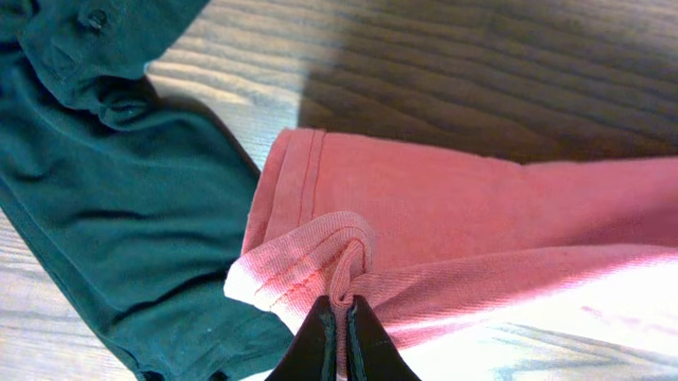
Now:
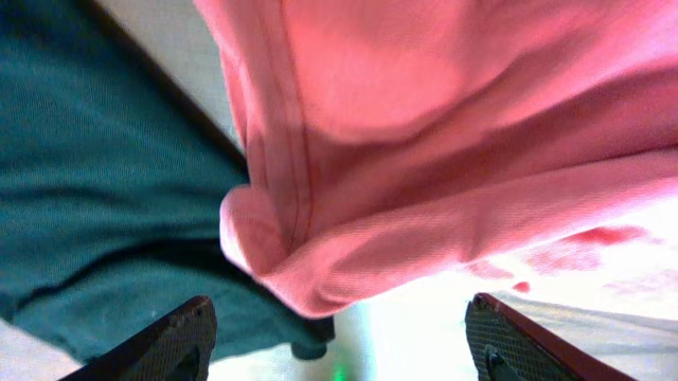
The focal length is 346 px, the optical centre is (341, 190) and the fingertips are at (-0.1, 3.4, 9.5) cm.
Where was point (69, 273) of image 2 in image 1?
[165, 291]
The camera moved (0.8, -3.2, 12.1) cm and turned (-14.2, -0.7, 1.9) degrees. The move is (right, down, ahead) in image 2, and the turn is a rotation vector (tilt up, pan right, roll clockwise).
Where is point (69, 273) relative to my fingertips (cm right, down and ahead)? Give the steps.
In image 1: (165, 291)
Lens distortion: small
Corrected for the turn = (165, 291) rotated by (14.2, 0.7, -1.9) degrees = (179, 208)
Shift in x = 179 - 69 = 110 px
Pixels from centre = 179 - 341 = -162 px
Depth = (focal length × move right - pixels from centre × move ahead) / shift = (346 × 0.8 - (-162) × 12.1) / 110 = (276.8 - (-1960.2)) / 110 = 2237 / 110 = 20.3 cm
Right of the camera ≈ -16.2 cm
Down from the camera ≈ 5.0 cm
Offset = (right, down, depth) - fingertips = (-16.2, 5.0, 20.3) - (-0.1, 3.4, 9.5) = (-16.1, 1.6, 10.8) cm
Would the fingertips close on that exact spot? no
